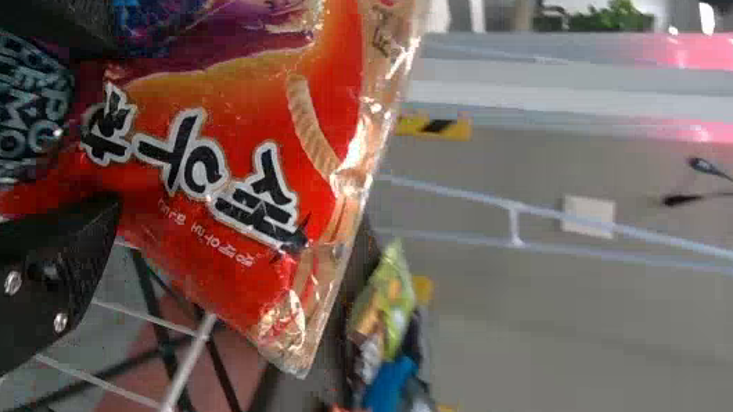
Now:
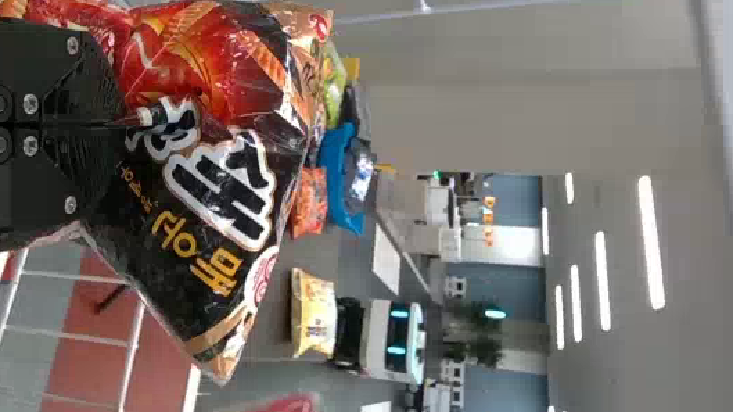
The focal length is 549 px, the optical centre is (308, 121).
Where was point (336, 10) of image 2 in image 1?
[416, 220]
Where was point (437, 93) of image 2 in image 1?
[519, 342]
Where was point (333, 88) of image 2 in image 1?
[397, 314]
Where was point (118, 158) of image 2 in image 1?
moved
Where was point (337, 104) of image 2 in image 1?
[399, 334]
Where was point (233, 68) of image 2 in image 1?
moved
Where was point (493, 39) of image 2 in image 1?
[596, 293]
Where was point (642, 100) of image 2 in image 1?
out of view
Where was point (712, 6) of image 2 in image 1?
out of view
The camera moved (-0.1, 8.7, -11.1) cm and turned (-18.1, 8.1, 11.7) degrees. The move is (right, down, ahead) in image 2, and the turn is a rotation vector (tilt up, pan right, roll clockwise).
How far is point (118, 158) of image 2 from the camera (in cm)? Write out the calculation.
Same point in image 1: it moved, so can't triangulate
Depth by eye: about 17.5 cm
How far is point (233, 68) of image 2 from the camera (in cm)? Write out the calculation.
Same point in image 1: it moved, so can't triangulate
Depth by eye: about 18.8 cm
